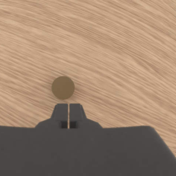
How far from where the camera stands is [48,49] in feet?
0.677

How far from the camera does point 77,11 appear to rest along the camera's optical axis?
22.1 cm

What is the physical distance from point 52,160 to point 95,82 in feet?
0.532

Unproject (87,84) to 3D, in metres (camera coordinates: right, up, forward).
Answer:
(0.000, 0.005, 0.208)

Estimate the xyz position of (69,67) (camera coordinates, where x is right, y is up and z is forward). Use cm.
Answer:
(-2.6, 2.8, 20.7)

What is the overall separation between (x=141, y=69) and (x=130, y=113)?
6.9cm

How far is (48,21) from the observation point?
0.212 metres

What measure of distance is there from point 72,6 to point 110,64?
0.116 m

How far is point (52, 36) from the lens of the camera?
0.210 m

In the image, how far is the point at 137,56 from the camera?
0.225m

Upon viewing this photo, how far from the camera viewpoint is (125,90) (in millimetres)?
214

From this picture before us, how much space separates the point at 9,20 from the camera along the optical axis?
204mm

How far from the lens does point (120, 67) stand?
0.715ft

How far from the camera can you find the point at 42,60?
0.666 ft

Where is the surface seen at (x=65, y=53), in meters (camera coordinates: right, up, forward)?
(-0.031, 0.050, 0.209)
